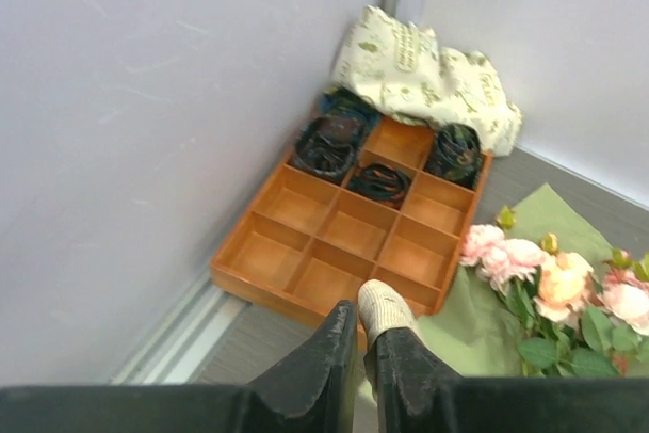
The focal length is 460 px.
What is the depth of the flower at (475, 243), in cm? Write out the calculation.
True span ≈ 6.3 cm
Edges: (459, 259), (495, 226)
Span in the image = √((495 - 459)² + (259 - 226)²) = 49 px
Distance from the camera = focal length · true span / span in the image = 460 · 6.3 / 49 = 59.1 cm
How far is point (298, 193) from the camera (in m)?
0.616
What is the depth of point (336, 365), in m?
0.093
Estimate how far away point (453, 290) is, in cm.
59.7
